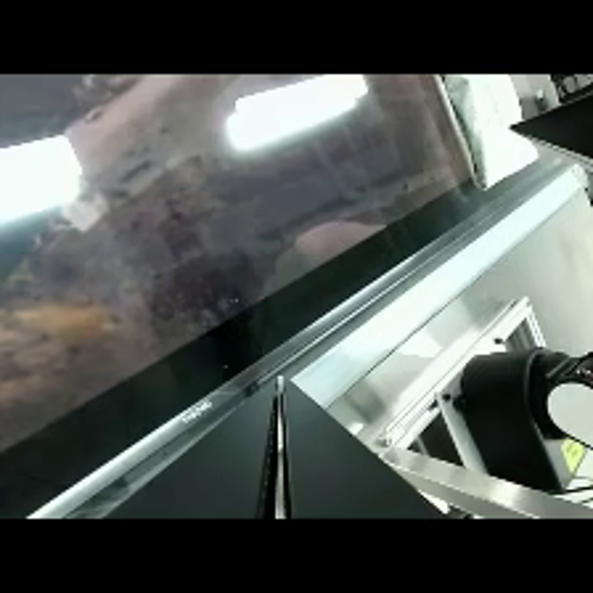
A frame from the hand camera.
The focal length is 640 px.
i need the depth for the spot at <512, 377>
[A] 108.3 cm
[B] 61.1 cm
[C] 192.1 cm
B
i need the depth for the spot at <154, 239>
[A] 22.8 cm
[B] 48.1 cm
B
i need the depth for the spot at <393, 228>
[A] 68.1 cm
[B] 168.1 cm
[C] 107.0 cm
A
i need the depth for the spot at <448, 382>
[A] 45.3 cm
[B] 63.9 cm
B
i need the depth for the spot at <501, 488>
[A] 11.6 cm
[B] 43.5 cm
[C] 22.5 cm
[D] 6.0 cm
B
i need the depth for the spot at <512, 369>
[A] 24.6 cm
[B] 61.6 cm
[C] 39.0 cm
B
